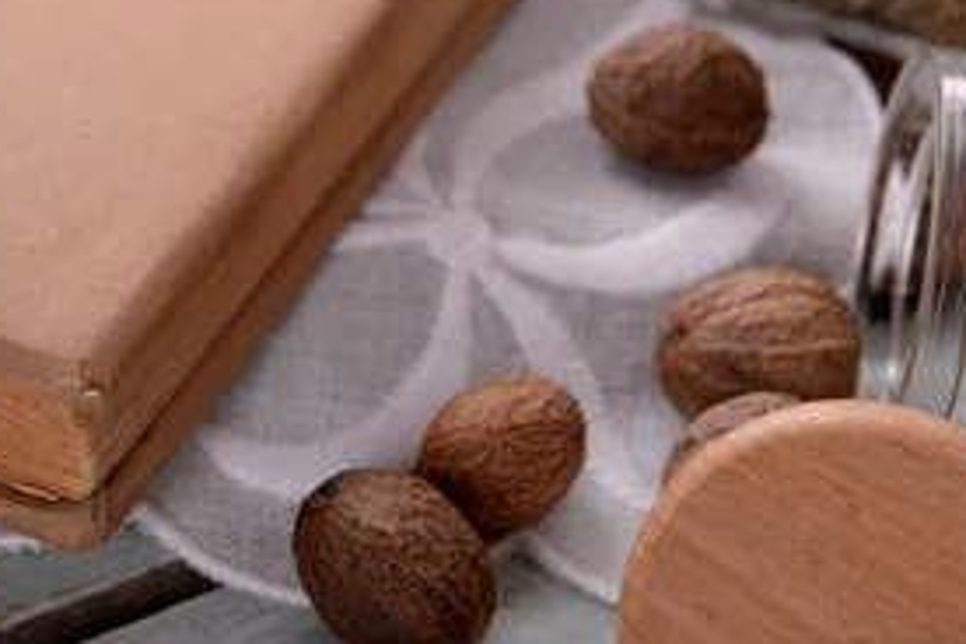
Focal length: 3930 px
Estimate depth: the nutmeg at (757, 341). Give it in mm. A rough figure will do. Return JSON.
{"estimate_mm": 471}
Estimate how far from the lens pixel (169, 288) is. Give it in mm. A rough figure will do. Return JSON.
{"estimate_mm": 450}
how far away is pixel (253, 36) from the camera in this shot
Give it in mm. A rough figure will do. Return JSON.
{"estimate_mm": 475}
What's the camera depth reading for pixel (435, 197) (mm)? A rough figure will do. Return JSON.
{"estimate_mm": 500}
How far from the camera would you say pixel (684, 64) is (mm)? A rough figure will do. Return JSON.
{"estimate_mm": 496}
